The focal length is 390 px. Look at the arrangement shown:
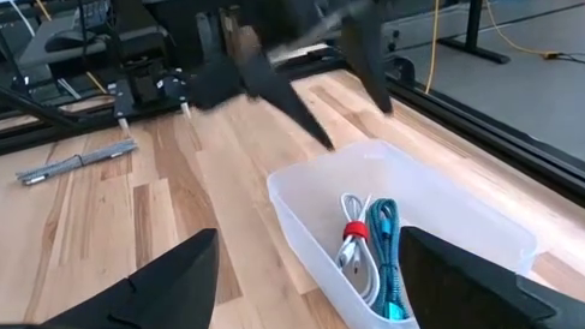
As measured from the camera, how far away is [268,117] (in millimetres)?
613

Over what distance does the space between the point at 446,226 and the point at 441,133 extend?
198 mm

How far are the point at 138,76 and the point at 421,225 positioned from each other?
513 millimetres

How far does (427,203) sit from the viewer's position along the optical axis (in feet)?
1.19

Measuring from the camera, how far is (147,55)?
2.079 ft

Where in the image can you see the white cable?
[357,247]

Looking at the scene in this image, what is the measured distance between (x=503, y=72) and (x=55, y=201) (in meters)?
2.95

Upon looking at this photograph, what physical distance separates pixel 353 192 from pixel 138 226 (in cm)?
23.6

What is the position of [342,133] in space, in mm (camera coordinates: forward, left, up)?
(539, -69, 42)

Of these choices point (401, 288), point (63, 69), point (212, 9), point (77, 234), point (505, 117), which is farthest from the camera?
point (505, 117)

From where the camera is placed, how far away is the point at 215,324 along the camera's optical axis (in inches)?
11.94

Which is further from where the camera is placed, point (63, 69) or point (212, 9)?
point (212, 9)

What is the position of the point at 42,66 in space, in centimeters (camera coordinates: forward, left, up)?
(88.9, 59.2, 23.2)

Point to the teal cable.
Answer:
[389,258]

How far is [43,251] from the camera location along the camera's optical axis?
1.300ft

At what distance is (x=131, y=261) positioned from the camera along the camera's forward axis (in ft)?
1.22

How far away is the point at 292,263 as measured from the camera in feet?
1.15

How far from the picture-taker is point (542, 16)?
3.68 m

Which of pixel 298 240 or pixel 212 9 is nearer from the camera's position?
pixel 298 240
